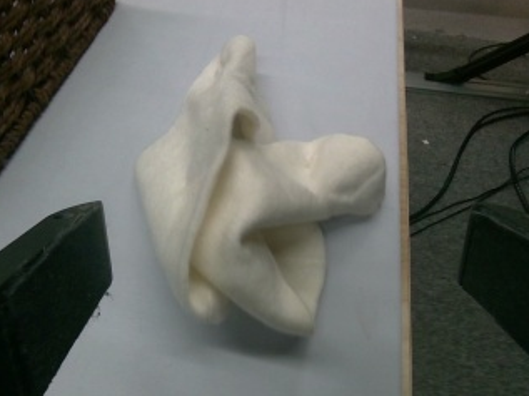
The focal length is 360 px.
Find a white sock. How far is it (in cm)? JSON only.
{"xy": [261, 213], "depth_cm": 12.2}
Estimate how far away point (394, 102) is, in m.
0.207
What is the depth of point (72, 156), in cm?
19.6
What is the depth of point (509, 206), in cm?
88.9
